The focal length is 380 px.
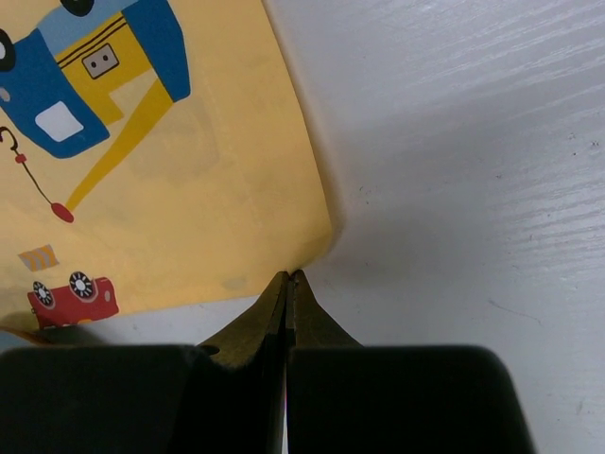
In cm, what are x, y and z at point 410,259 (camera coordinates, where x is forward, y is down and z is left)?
(14.8, 1.2, -4.2)

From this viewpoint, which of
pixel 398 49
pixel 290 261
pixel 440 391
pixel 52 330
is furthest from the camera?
pixel 52 330

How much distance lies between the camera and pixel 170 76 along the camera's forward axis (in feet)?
0.486

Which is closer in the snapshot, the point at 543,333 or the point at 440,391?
the point at 440,391

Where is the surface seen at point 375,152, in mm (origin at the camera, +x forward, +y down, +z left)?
(135, -28, -26)

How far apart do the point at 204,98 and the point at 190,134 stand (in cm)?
1.7

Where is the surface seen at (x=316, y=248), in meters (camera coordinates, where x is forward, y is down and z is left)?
(0.161, 0.008, -0.005)

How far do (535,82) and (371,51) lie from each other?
50mm

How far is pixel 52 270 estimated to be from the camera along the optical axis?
0.749 ft

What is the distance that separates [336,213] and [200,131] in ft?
0.213

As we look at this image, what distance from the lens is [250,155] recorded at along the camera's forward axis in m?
0.151

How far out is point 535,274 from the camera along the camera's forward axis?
133mm

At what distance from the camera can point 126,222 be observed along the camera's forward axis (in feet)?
0.624

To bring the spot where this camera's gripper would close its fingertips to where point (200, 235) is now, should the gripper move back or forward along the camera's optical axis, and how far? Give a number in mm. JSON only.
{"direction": "forward", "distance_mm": 29}

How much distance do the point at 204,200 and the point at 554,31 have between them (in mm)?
138

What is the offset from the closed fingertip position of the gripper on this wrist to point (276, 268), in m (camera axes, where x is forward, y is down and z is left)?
(0.023, -0.002, 0.008)

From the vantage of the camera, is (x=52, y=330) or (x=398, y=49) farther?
(x=52, y=330)

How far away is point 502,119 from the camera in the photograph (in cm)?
11.7

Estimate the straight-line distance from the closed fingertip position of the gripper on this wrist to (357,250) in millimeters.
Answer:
30

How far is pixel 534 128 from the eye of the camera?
4.51 inches

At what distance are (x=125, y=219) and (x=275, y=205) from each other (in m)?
0.085

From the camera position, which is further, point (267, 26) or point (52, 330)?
point (52, 330)

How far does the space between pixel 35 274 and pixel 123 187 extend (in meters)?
0.111

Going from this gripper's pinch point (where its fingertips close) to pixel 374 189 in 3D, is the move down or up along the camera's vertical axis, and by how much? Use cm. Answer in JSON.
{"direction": "up", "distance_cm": 3.4}

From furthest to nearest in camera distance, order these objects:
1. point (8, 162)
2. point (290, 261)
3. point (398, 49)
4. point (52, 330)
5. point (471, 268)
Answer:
1. point (52, 330)
2. point (8, 162)
3. point (290, 261)
4. point (471, 268)
5. point (398, 49)

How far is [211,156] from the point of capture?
15.7 cm

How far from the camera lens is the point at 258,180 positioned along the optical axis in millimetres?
154
